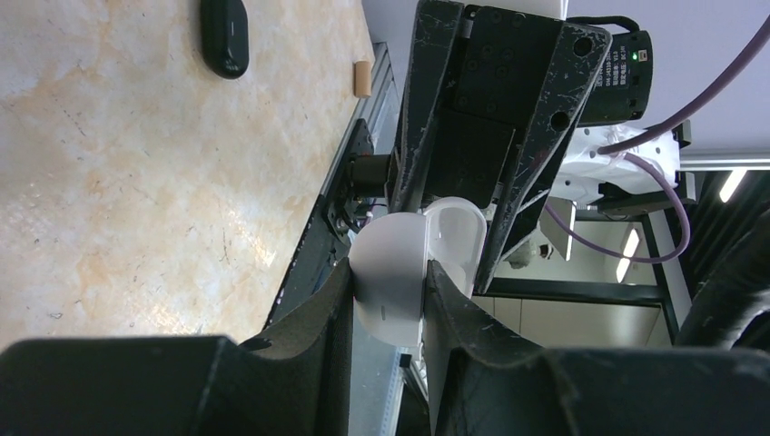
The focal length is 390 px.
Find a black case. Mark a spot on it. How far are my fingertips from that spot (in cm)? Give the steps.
Where the fingertips would meet: at (391, 269), depth ≈ 14.9 cm
Black case: at (225, 34), depth ≈ 29.0 cm
Forward = object depth − fingertip depth = 29.0 − 14.9 = 14.1 cm
Right of the fingertips ≈ -12.4 cm
Down from the fingertips ≈ -15.6 cm
Distance = √(forward² + right² + down²) = √(14.1² + (-12.4)² + (-15.6)²) = 24.4 cm
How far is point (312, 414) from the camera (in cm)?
6.0
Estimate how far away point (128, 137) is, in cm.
23.9
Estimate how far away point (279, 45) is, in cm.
40.0
